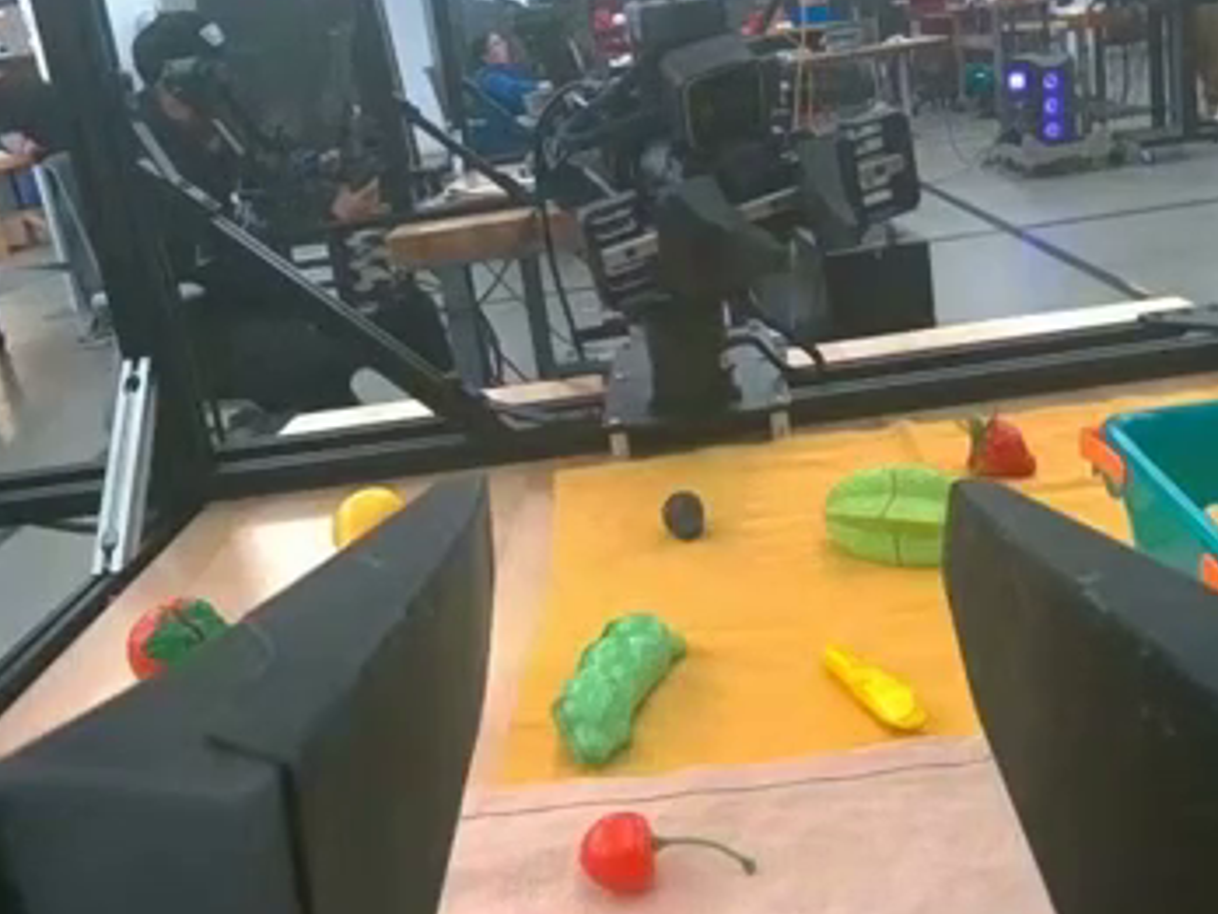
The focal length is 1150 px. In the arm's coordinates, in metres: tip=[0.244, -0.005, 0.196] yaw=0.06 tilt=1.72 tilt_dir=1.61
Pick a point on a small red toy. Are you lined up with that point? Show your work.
Small red toy: at (617, 849)
Where the gripper would land if lowered vertically: below the image
Offset right in the image ≈ -0.041 m
Offset up in the image ≈ 0.217 m
Image right, in the arm's axes = (cos(yaw), sin(yaw)) = (cos(0.06), sin(0.06)) = (0.998, 0.060)
Image up, in the arm's axes = (-sin(yaw), cos(yaw)) = (-0.060, 0.998)
Move = offset right · image right + offset up · image up = -0.041 · (0.998, 0.060) + 0.217 · (-0.060, 0.998) = (-0.054, 0.214) m
New position = tip + move = (0.244, -0.005) + (-0.054, 0.214) = (0.190, 0.209) m
Length of the move = √((-0.054)² + 0.214²) = 0.221 m
Lined up (within 0.02 m)? 0.221 ≥ 0.02, so no
